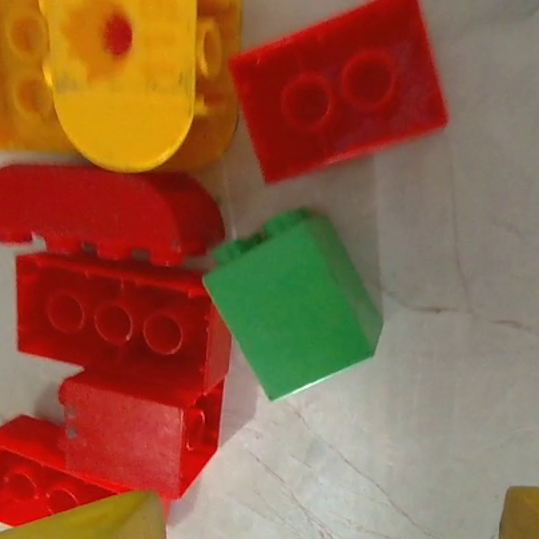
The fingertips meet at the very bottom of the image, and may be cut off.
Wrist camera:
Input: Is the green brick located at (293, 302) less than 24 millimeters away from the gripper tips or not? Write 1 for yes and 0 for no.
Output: 0
